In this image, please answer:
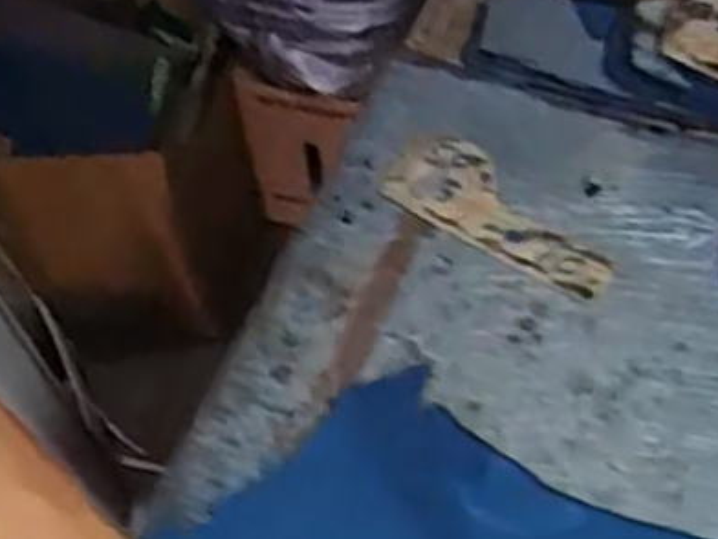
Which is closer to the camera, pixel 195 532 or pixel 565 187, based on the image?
pixel 195 532

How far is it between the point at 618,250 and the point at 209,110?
1242 mm

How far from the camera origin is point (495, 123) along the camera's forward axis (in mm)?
644

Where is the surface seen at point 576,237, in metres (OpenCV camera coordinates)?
(0.113, -0.017, 0.599)

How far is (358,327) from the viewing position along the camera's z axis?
0.56m

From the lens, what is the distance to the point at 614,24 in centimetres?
65.8

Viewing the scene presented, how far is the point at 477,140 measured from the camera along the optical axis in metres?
0.64

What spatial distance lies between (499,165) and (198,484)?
24.2cm

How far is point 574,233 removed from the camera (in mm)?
600

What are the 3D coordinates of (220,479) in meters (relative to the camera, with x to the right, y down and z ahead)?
(-0.060, 0.092, 0.505)

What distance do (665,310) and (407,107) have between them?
189mm

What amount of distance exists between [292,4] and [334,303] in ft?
3.32

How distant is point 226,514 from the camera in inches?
19.47

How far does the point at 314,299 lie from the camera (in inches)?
22.47

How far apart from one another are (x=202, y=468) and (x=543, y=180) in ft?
0.80

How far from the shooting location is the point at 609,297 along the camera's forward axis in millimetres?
575

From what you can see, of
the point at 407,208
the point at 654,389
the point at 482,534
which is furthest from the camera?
the point at 407,208

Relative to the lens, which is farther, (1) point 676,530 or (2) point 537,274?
(2) point 537,274

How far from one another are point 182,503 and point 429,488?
0.11 metres

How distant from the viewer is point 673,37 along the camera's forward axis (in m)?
0.63

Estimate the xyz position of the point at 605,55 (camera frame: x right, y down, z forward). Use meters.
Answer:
(0.138, -0.119, 0.650)

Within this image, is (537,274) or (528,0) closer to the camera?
(537,274)

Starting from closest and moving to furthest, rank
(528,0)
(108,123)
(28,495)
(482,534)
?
(28,495) → (482,534) → (528,0) → (108,123)
